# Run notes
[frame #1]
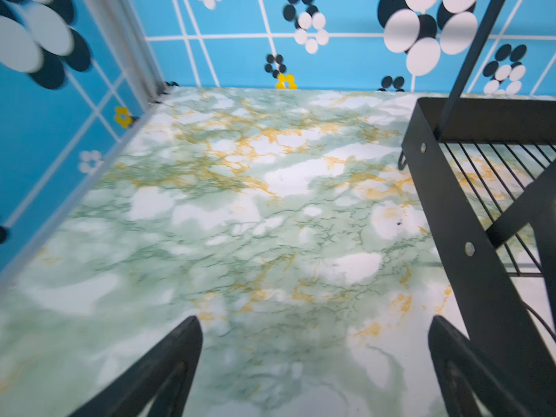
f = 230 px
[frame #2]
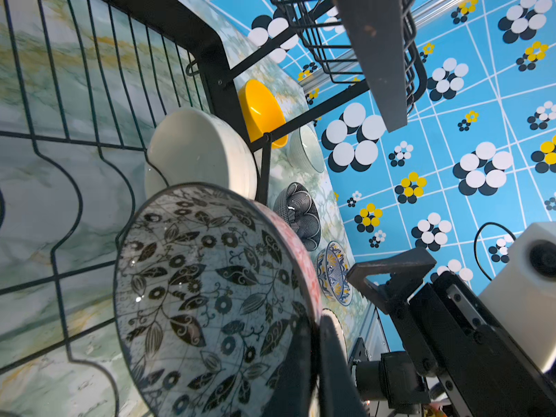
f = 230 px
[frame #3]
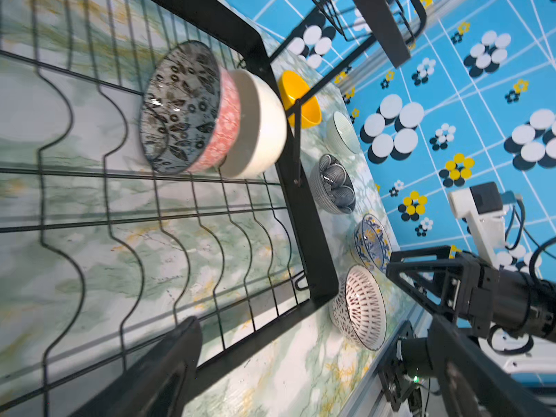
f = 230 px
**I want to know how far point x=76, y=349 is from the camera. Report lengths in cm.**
18.5 centimetres

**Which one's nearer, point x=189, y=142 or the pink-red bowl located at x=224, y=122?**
The pink-red bowl located at x=224, y=122

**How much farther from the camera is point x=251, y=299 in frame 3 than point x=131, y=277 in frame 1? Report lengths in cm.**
8.1 centimetres

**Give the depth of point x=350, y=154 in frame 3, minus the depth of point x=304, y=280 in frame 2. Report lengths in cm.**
44.7 centimetres

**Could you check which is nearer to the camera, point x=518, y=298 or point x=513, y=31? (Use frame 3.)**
Point x=518, y=298

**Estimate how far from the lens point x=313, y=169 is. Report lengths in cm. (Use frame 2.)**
51.2 centimetres

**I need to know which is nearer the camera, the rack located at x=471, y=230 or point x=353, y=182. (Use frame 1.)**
The rack located at x=471, y=230

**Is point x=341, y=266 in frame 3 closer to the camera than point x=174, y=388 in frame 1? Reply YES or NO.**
NO

